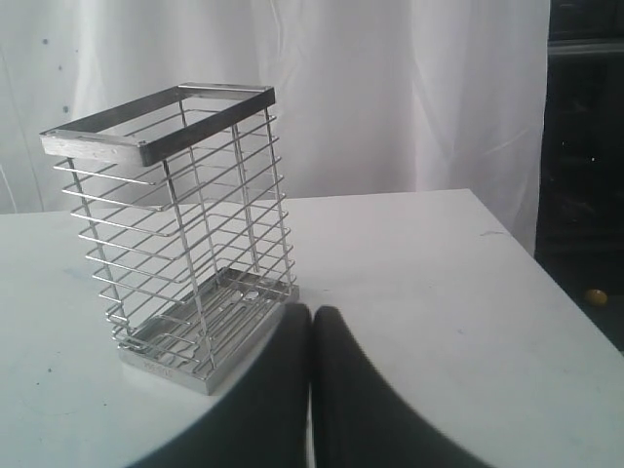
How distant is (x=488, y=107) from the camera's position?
719 millimetres

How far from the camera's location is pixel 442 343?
406mm

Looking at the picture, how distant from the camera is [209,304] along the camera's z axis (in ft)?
1.570

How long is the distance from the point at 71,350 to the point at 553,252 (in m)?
1.546

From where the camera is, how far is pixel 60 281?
56.5cm

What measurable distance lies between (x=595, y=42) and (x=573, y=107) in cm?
18.1

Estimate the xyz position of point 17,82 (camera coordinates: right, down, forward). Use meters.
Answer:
(-0.457, -0.203, 0.754)

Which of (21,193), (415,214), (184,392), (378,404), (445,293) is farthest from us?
(21,193)

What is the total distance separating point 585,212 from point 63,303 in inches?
60.57

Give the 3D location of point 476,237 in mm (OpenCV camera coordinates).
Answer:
(197, 29, 573)

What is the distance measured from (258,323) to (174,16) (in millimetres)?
494

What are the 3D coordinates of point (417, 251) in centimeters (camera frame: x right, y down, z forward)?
(12.4, 4.4, 55.6)

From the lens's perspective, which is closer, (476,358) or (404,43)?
(476,358)

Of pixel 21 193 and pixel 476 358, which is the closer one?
pixel 476 358

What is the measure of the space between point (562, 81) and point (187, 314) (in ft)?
4.348

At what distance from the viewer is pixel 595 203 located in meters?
1.533

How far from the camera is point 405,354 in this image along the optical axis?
0.398 m

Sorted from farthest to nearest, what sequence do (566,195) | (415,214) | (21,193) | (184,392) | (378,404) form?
1. (566,195)
2. (21,193)
3. (415,214)
4. (184,392)
5. (378,404)

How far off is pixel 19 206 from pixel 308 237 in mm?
556

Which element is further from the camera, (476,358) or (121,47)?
(121,47)

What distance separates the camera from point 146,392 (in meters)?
0.384

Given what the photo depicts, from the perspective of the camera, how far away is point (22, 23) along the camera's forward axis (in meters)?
0.718

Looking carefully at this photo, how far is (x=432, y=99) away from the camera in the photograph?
72.3 cm
